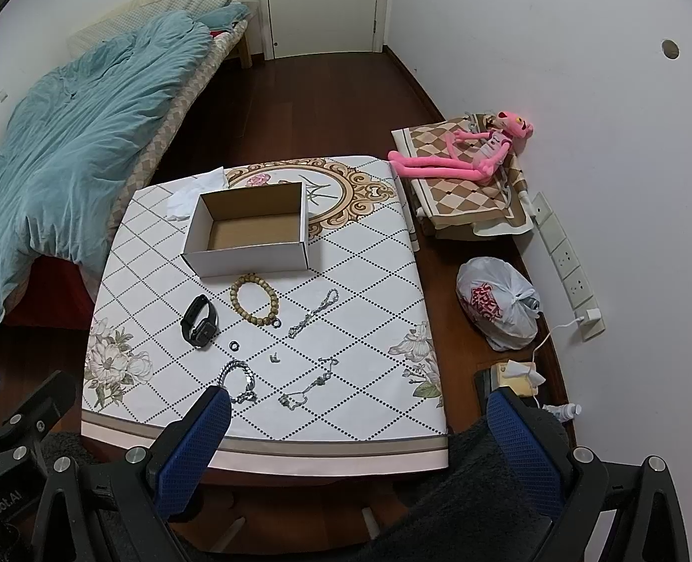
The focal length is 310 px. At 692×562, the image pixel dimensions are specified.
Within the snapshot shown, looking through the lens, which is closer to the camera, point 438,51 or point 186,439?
point 186,439

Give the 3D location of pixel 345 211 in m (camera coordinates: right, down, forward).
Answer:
(-0.002, -0.118, 0.514)

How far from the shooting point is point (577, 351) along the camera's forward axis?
2.119 ft

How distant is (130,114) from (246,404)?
0.763 m

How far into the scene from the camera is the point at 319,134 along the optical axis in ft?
4.427

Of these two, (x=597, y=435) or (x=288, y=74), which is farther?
(x=288, y=74)

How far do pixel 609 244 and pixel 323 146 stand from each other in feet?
3.870

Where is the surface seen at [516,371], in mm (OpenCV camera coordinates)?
(452, 235, 702)

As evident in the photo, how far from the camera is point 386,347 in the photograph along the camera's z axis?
1.311 ft

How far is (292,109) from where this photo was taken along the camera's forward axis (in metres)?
1.476

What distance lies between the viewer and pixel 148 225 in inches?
20.08

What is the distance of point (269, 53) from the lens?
188.4 cm

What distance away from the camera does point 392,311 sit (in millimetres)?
425

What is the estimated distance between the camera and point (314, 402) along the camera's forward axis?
0.363 m

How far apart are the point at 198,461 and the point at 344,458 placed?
300mm

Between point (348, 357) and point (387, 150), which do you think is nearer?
point (348, 357)

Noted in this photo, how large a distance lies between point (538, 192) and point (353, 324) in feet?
2.420

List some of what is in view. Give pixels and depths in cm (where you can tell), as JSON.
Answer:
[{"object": "wooden bead bracelet", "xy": [255, 300]}, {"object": "thick silver chain bracelet", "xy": [238, 381]}, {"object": "small black ring", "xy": [234, 345]}, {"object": "power strip", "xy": [568, 267], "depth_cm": 67.7}, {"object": "tiny earring", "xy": [274, 357], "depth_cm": 39.1}, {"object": "white plastic bag", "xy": [498, 301], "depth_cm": 71.9}]
